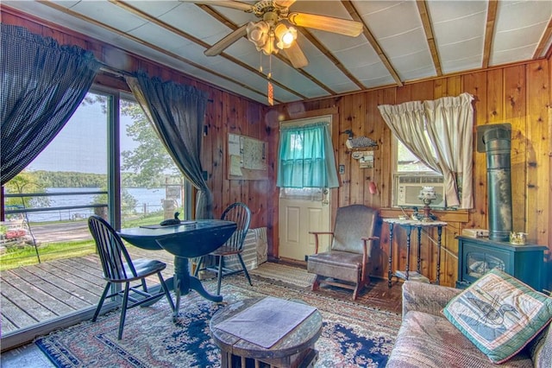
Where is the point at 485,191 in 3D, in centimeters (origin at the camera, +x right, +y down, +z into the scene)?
(220, 8, 298)

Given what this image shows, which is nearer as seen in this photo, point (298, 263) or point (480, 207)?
point (480, 207)

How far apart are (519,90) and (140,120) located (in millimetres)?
3799

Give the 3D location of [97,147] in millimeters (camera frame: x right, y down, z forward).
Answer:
(-1566, -322, 2490)

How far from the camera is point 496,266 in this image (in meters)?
2.51

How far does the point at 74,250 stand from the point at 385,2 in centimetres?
312

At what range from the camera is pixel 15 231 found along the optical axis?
6.95 ft

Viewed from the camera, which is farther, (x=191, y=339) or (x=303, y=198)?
(x=303, y=198)

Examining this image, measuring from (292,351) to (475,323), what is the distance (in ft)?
2.98

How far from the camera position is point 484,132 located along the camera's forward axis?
9.67 feet

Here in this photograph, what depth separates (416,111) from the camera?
10.7ft

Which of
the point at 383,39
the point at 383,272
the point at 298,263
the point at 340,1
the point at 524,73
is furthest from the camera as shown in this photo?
the point at 298,263

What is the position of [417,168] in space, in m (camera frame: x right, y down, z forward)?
(1.68, -0.19, 3.35)

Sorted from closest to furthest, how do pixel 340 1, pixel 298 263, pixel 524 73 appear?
pixel 340 1 < pixel 524 73 < pixel 298 263

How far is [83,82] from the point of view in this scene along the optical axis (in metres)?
2.22

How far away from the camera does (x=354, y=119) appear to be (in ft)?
12.4

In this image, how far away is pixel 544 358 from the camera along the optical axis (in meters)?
1.11

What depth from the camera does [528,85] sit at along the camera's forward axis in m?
2.79

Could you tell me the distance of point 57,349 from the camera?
6.34ft

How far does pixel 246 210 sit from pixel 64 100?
6.74 feet

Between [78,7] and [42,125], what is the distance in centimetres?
85

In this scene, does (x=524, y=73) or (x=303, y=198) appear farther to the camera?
(x=303, y=198)

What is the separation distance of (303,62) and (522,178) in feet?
8.16
